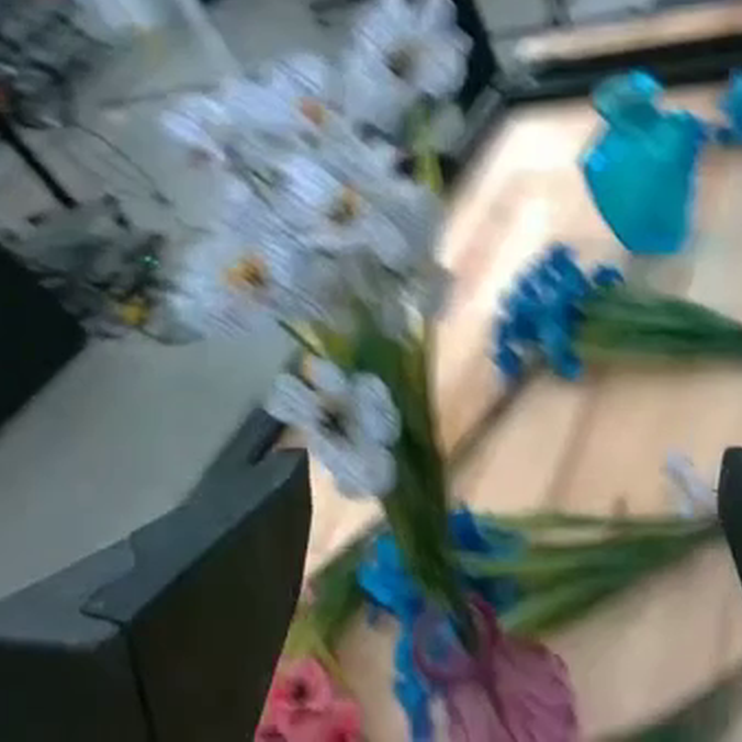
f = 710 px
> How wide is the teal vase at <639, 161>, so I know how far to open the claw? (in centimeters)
About 7.9 cm.
